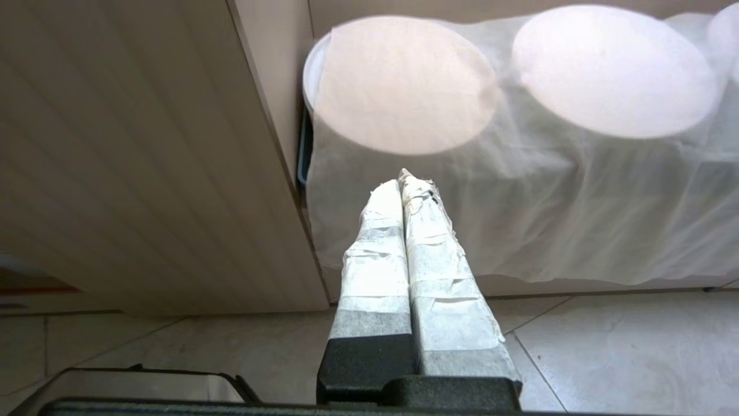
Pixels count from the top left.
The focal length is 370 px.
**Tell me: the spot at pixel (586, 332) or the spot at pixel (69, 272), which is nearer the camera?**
The spot at pixel (69, 272).

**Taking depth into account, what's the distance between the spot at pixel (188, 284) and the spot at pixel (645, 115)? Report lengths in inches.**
27.5 in.

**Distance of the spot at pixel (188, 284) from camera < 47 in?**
Yes.

